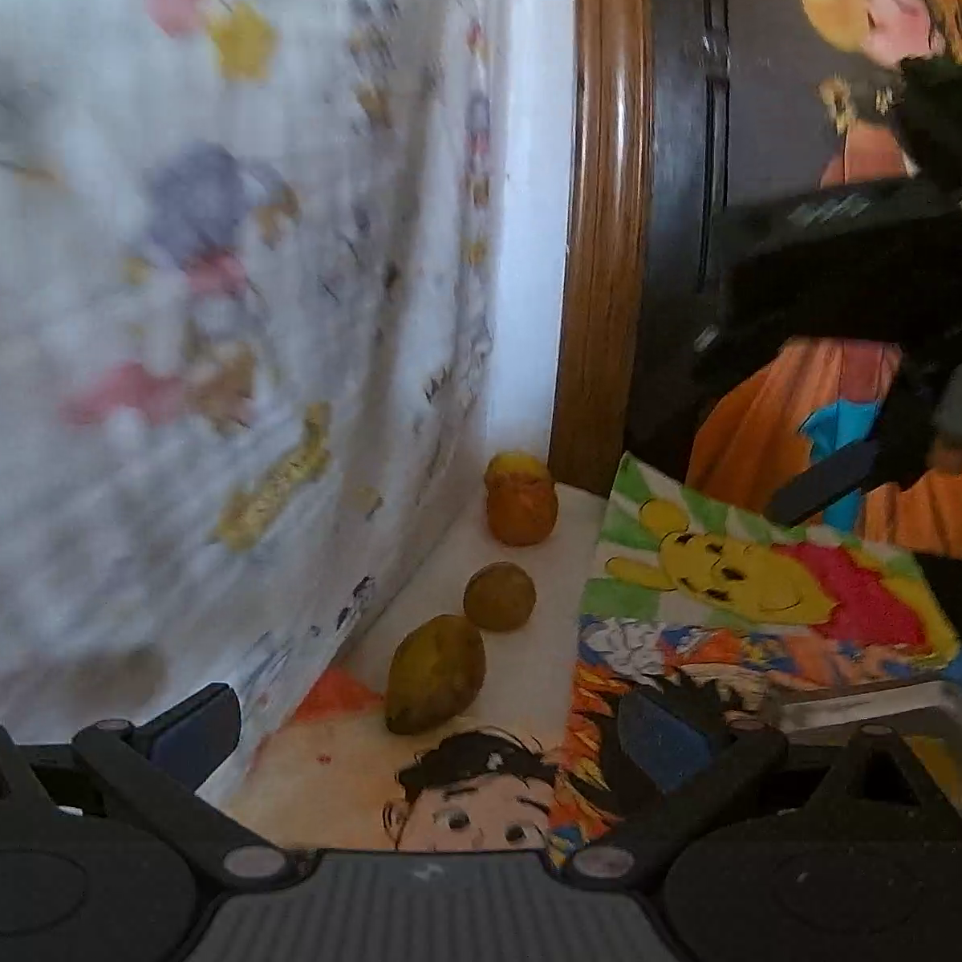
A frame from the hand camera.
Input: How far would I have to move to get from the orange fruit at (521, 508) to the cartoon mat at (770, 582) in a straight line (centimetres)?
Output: Somewhere around 23.9cm.
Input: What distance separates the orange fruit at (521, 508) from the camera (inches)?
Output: 19.6in, roughly.
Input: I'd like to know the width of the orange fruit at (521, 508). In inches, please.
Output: About 2.5in.
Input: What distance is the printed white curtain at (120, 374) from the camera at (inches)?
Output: That's 4.8in.
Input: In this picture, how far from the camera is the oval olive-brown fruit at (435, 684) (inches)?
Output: Looks like 11.9in.
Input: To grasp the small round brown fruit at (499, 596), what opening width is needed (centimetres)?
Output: Maybe 5.1cm.
